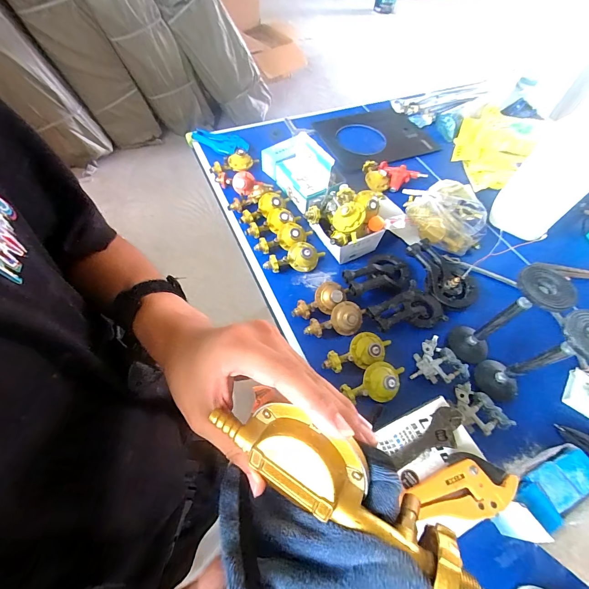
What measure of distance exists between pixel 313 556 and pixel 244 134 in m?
1.248

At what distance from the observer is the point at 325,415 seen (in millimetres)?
166

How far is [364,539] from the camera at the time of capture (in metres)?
0.160

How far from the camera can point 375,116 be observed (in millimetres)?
1344

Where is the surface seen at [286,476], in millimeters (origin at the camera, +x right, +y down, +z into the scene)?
(-4, 107, 180)

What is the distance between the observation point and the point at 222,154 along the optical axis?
111.5 centimetres

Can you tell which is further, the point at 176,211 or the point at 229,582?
the point at 176,211

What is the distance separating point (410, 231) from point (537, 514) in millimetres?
714

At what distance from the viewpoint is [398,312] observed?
2.445ft

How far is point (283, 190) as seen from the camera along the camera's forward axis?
3.312 feet

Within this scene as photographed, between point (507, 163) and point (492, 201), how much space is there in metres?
0.132

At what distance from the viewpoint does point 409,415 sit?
55.5 cm

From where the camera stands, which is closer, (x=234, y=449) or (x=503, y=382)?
(x=234, y=449)

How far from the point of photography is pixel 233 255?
206.8 centimetres

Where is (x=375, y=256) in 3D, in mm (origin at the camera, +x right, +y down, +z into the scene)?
(234, -110, 884)

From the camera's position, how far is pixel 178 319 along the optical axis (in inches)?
10.33

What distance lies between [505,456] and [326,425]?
70.0 cm

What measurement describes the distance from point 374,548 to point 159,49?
109.43 inches

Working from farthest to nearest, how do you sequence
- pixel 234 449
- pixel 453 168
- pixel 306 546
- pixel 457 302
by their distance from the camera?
pixel 453 168 → pixel 457 302 → pixel 234 449 → pixel 306 546

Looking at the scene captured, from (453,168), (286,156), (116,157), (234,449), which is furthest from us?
(116,157)

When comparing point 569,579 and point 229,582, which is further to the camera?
point 569,579

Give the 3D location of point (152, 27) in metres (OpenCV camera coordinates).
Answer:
(-0.924, -1.732, 1.983)

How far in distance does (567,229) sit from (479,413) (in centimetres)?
81.3
